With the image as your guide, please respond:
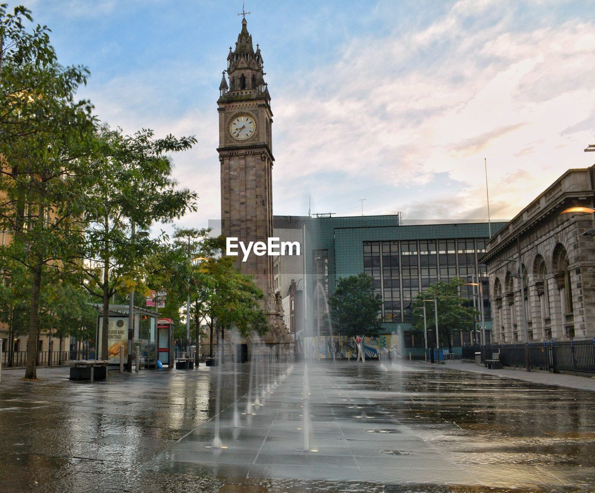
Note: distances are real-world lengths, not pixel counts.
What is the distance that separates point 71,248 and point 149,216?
7645 millimetres

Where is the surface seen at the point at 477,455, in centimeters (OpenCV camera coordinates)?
(239, 279, 777)

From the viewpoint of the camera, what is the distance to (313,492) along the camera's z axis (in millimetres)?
5727

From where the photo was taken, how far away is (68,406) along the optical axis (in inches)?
504

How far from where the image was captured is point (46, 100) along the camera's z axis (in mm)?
12461

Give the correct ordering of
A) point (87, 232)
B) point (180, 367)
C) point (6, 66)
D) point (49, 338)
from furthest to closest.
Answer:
1. point (49, 338)
2. point (180, 367)
3. point (87, 232)
4. point (6, 66)

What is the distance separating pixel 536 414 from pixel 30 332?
17896 mm

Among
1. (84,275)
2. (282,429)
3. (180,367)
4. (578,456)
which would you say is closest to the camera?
(578,456)

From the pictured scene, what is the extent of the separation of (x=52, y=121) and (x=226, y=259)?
34.2m

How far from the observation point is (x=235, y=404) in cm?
1419

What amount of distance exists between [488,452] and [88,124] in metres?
10.3

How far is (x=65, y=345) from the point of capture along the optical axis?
218ft

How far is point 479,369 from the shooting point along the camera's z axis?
134 feet

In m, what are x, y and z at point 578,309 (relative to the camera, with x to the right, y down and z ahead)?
(17.54, 3.92, 36.41)

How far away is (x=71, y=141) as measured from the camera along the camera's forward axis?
12297 millimetres

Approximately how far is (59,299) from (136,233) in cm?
1422

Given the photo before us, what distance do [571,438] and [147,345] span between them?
3014 centimetres

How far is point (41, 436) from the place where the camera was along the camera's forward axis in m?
8.69

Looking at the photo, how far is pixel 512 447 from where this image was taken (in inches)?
331

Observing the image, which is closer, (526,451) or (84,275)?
(526,451)

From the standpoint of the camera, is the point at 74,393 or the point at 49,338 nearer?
the point at 74,393

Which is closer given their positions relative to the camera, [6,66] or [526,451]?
[526,451]

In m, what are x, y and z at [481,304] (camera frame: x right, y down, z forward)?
(18.69, 5.91, 59.28)
